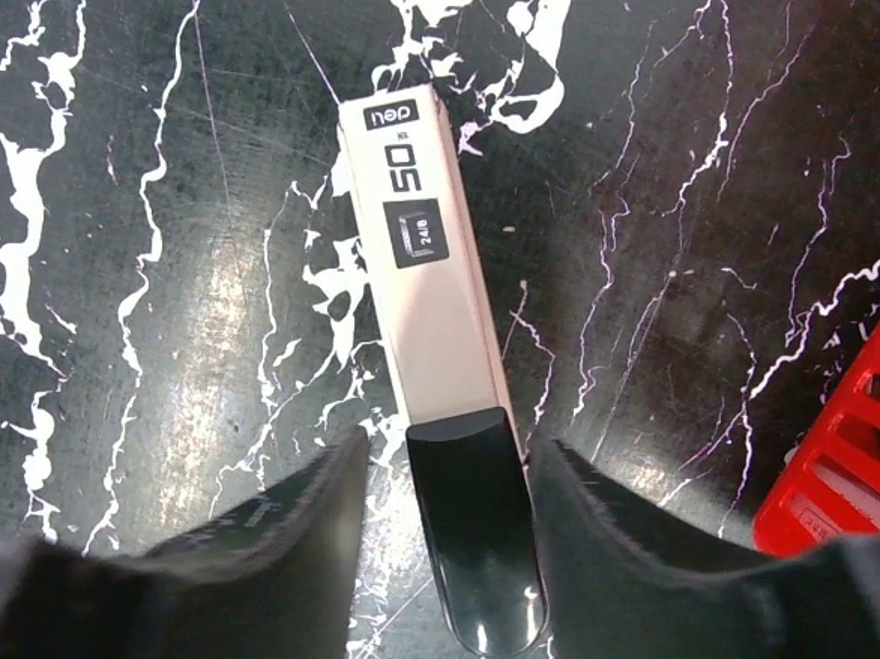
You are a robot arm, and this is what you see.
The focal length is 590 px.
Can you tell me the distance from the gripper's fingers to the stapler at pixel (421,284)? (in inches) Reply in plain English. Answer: The gap from the gripper tips to the stapler at pixel (421,284) is around 1.6 in.
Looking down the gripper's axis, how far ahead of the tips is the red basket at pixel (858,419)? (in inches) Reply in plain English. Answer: The red basket at pixel (858,419) lies ahead of the gripper tips, along the gripper axis, by 0.6 in.
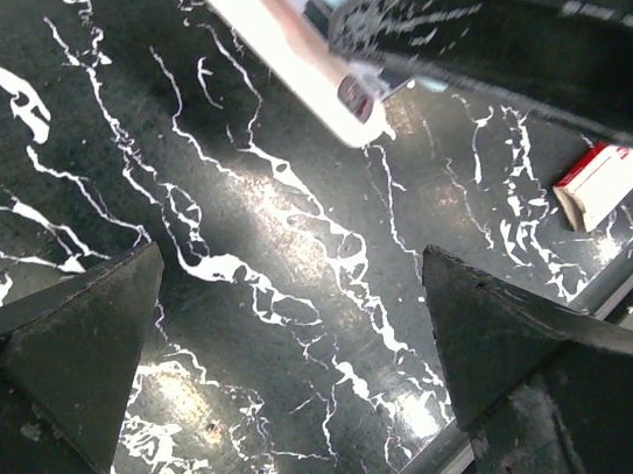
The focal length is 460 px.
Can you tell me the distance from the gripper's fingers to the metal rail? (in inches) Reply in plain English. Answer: The gap from the gripper tips to the metal rail is around 2.9 in.
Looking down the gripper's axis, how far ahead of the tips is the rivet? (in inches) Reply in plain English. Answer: The rivet lies ahead of the gripper tips, along the gripper axis, by 1.4 in.
